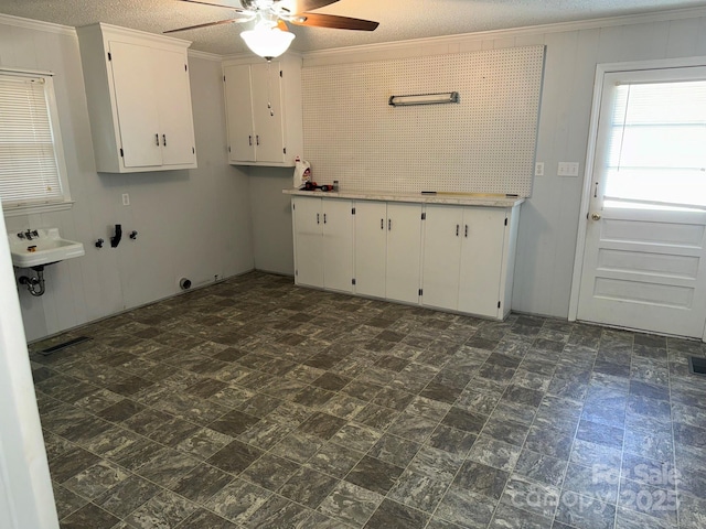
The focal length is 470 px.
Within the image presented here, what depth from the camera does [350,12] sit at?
3.33 metres

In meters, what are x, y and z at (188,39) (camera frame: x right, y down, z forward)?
(-1.46, -2.00, 4.16)

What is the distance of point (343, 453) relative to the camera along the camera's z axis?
2404mm

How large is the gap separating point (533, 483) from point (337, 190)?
3509 mm

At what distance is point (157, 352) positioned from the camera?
11.8ft

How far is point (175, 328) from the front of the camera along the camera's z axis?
4039 millimetres

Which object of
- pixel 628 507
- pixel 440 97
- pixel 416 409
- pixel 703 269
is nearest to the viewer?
pixel 628 507

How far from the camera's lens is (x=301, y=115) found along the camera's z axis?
504 centimetres

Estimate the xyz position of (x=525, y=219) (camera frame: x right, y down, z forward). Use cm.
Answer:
(152, -39, 414)

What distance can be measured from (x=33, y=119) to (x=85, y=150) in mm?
420

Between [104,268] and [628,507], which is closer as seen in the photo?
[628,507]

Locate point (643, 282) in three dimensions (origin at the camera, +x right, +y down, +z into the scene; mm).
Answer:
(2358, 148, 3814)

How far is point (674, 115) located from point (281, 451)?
3596 millimetres

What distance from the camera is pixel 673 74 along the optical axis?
3.42 metres

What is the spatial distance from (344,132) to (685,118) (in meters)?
2.91

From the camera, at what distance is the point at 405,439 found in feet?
8.27

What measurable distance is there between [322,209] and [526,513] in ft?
11.2

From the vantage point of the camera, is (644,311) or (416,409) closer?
(416,409)

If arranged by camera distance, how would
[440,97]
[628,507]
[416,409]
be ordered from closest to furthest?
[628,507] < [416,409] < [440,97]

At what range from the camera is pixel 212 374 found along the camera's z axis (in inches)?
127

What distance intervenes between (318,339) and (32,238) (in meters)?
2.33

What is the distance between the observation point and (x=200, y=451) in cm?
243

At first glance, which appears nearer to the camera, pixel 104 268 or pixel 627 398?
pixel 627 398
